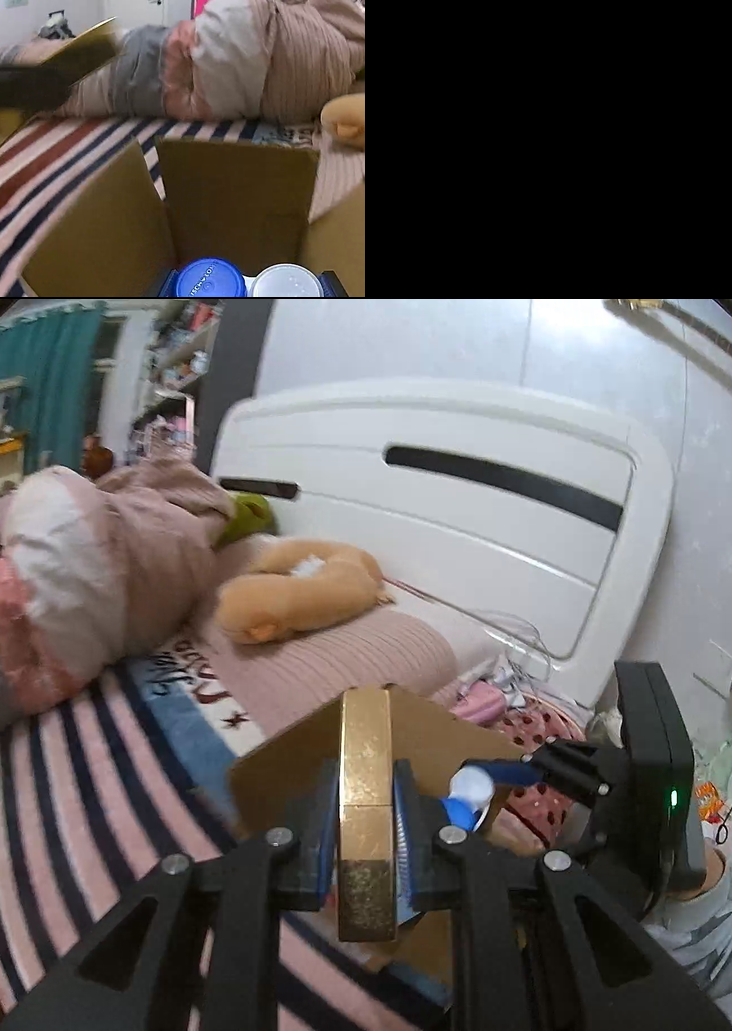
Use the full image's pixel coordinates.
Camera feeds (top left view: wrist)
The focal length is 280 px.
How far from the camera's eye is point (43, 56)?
75.2 centimetres

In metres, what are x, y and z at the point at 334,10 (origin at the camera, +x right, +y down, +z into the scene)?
(0.338, -0.362, 0.544)

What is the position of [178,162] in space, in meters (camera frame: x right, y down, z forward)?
(-0.003, 0.011, 0.230)

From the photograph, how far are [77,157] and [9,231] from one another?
0.241m

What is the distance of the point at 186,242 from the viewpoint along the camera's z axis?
0.893 ft

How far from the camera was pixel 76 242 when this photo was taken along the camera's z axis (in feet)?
0.514

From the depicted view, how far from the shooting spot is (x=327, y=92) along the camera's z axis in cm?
55.9

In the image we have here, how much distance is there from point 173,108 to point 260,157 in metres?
0.515

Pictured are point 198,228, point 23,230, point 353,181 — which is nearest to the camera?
point 198,228

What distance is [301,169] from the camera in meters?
0.193

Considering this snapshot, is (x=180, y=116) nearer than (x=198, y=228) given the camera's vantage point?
No

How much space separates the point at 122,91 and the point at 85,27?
116.67 inches

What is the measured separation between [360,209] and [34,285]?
0.686ft

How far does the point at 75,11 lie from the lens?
286.7 cm

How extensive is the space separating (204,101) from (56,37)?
2.297 meters

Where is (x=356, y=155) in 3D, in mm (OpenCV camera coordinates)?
(268, 1, 371)

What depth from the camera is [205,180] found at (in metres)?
0.230

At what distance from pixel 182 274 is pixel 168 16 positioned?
337.1 centimetres

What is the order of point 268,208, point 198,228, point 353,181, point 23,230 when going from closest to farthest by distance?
point 268,208, point 198,228, point 353,181, point 23,230

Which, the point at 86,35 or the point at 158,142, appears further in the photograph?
the point at 158,142

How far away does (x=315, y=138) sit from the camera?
1.900 ft

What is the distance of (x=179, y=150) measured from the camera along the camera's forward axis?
225 millimetres

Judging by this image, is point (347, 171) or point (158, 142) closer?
point (158, 142)
